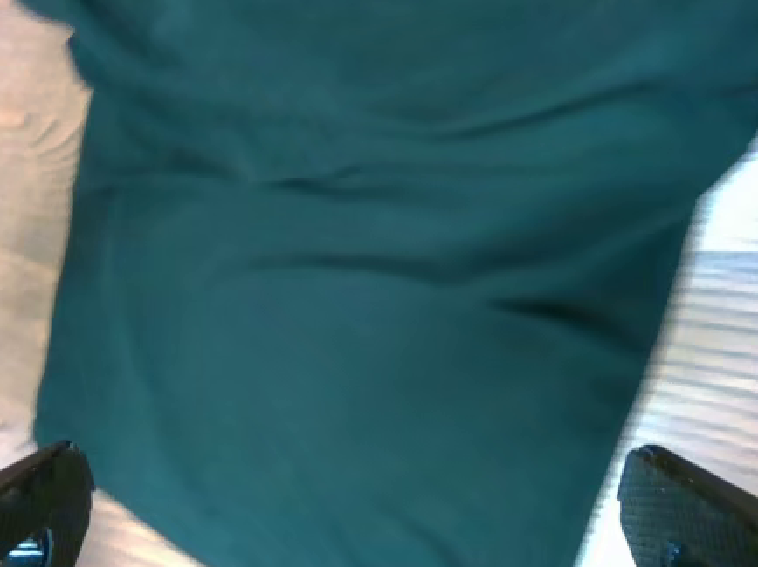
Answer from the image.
finger-to-dark fabric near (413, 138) gap: 0.25 meters
